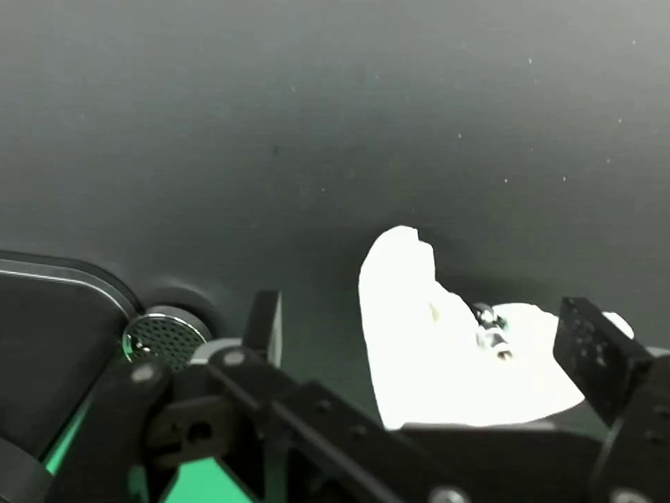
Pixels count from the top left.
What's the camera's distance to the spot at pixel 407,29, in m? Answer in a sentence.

That's 0.373 metres.

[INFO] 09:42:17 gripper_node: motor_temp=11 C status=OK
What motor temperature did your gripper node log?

The logged motor temperature was 11 C.

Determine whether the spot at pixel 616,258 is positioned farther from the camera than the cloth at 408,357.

yes

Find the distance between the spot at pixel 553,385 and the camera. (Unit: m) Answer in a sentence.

I'd say 0.285 metres.

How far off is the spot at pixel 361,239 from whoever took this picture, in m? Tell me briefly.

0.461 metres.

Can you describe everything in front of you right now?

I see a dark grey surface with a bright white, crumpled piece of what looks like cloth or paper on it, and a small shiny metallic object resting against the white piece. At the lower left there is a round metal part with a perforated face beside a black object with rounded edges. Black gripper parts fill the bottom of the view, with some bright green showing between them.

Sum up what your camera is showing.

My camera shows black gripper fingers over a dark surface, with a crumpled white piece of material and a small shiny object near the right finger.

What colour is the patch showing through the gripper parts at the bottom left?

It is bright green.

